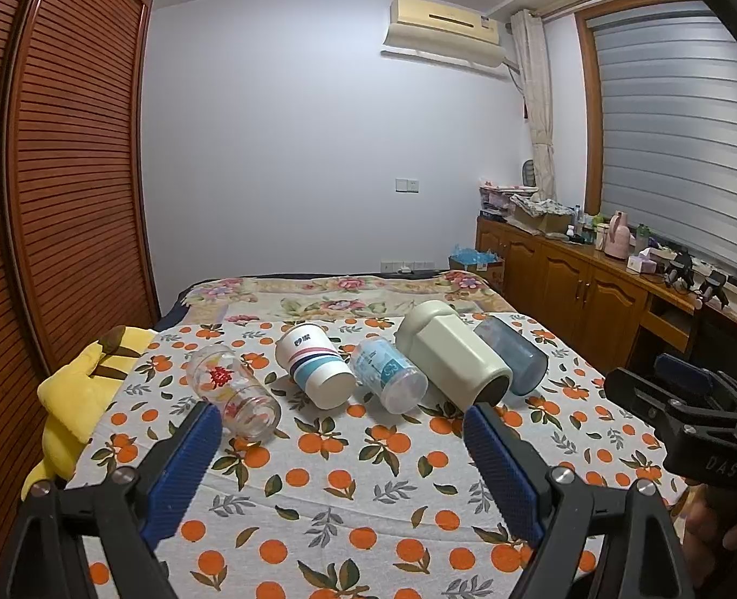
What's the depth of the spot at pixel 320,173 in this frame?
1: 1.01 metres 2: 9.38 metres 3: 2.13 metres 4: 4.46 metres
3
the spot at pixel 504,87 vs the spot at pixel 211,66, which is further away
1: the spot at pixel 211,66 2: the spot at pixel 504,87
2
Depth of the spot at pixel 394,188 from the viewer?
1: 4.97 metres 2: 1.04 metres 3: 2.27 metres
3
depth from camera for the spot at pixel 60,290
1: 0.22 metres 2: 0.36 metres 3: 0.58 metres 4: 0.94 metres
3
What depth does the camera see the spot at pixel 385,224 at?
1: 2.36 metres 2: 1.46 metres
1
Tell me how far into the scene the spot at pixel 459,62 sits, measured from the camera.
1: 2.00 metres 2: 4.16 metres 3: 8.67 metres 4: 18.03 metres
1
